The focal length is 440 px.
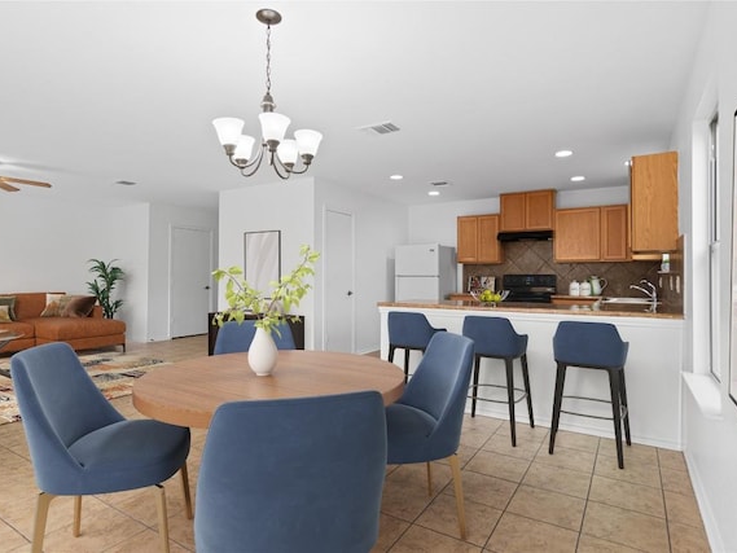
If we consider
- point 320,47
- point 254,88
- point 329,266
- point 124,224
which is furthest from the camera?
point 124,224

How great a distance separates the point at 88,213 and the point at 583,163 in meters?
7.89

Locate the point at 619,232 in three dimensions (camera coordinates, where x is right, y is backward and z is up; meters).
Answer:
(3.31, -5.89, 0.58)

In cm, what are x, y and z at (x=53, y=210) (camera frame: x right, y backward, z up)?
(-525, -729, 110)

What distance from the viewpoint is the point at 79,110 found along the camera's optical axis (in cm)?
339

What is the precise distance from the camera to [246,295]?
1.98 m

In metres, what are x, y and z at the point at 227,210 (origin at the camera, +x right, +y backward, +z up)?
(-2.09, -6.50, 0.98)

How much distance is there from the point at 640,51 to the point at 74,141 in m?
4.63

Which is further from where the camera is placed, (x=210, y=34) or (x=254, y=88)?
(x=254, y=88)

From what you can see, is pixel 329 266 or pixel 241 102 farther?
pixel 329 266

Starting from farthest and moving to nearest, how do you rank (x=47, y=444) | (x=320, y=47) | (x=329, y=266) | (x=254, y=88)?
(x=329, y=266), (x=254, y=88), (x=320, y=47), (x=47, y=444)

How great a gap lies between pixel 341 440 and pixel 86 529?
5.68ft

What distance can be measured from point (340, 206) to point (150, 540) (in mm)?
4655

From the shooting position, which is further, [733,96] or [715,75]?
[715,75]

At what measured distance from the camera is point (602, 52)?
255 centimetres

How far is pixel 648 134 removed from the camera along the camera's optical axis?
396cm

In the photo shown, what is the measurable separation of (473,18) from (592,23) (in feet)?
2.05

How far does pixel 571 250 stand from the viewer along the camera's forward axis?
6.17 metres

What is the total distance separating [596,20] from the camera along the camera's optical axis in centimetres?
224

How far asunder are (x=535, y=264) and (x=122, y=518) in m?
6.16

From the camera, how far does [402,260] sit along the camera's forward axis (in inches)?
279

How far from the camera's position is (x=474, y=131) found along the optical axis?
390cm

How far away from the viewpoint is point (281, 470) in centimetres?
106
